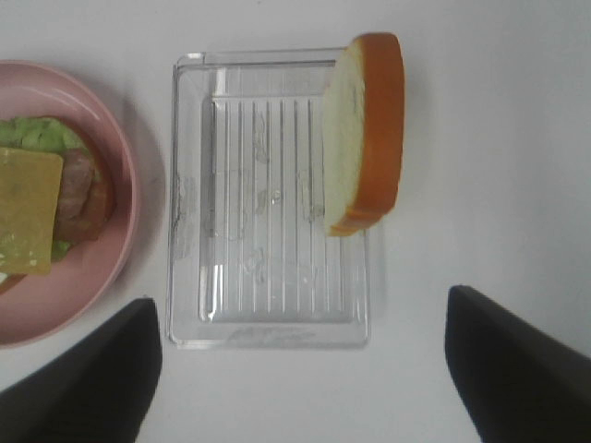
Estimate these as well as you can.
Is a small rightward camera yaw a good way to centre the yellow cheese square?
no
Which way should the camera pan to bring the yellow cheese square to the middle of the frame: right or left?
left
